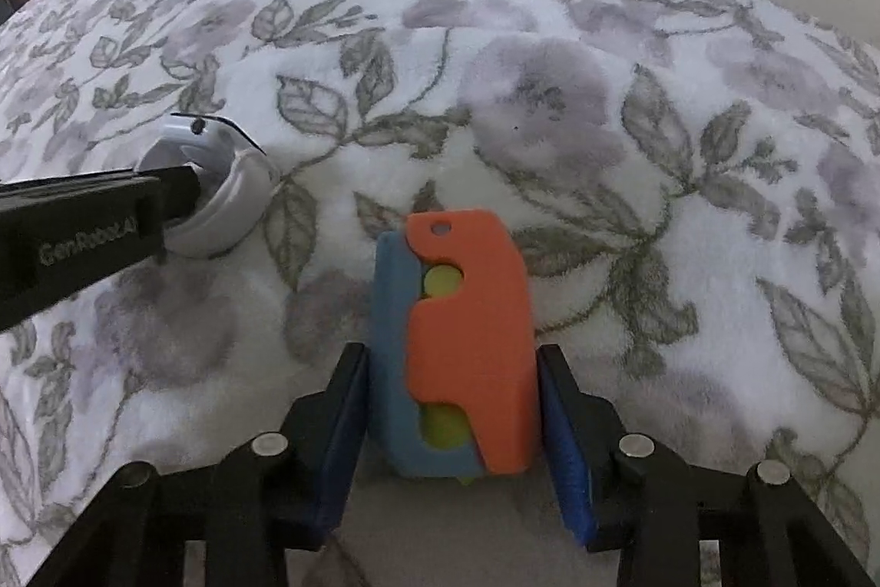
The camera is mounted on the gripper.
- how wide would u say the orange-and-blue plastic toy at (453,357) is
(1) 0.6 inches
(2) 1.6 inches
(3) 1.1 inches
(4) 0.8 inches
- (2)
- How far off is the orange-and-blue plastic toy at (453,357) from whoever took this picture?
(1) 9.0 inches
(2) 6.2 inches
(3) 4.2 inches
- (3)
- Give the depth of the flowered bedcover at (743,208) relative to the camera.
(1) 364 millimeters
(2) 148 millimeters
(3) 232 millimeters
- (2)
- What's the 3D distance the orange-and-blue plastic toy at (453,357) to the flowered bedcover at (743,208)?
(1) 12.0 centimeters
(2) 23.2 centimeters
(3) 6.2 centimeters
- (1)
